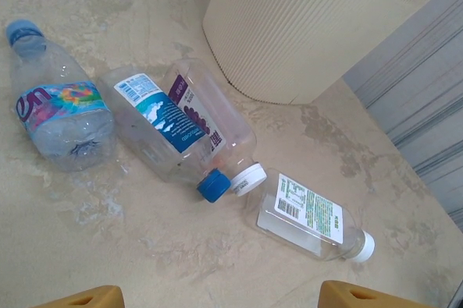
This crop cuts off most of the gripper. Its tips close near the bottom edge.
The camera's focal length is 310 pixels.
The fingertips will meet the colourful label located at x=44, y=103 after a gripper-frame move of one hundred forty-one millimetres left, twenty-four millimetres up and one hundred seventy-eight millimetres forward.
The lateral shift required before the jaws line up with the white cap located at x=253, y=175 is thirty-five millimetres right.
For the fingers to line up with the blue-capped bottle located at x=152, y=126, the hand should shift sixty-one millimetres left.
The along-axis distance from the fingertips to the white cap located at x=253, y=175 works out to two hundred fifteen millimetres.
